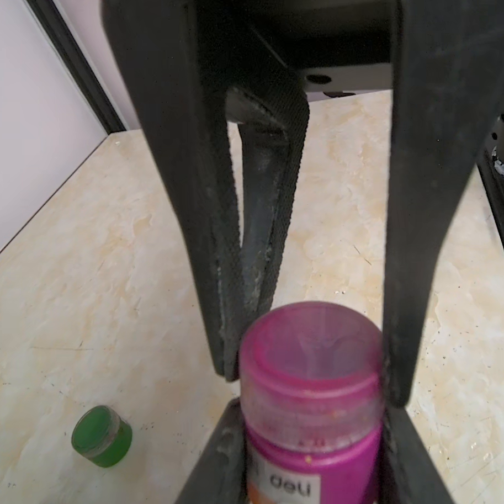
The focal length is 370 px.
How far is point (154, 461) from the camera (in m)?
0.301
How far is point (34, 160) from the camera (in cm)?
67.9
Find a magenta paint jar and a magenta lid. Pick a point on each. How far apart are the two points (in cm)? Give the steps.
Magenta paint jar: at (311, 401), depth: about 7.0 cm
Magenta lid: at (311, 350), depth: about 8.0 cm
Gap in the image plane: about 0.5 cm
Depth gap = 8.0 - 7.0 = 1.0 cm
Straight-line distance = sqrt(gap in the image plane^2 + depth gap^2) = sqrt(0.5^2 + 1.0^2) = 1.1 cm
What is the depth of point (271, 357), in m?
0.079
